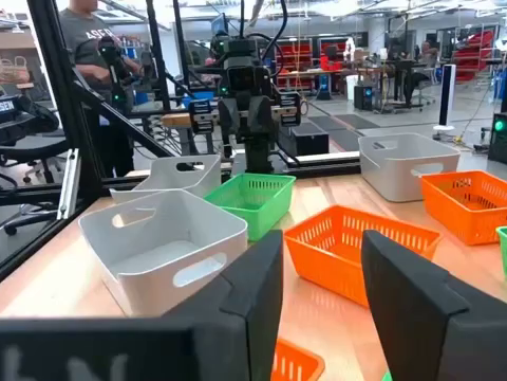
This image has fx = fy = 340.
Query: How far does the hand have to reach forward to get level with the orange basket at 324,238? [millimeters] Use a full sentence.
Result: Moving straight along its axis, the tool tip reaches the level of the orange basket at 324,238 after 319 millimeters.
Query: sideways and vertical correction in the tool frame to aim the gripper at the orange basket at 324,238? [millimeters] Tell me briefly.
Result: The gripper should go 29 millimeters right and 169 millimeters down.
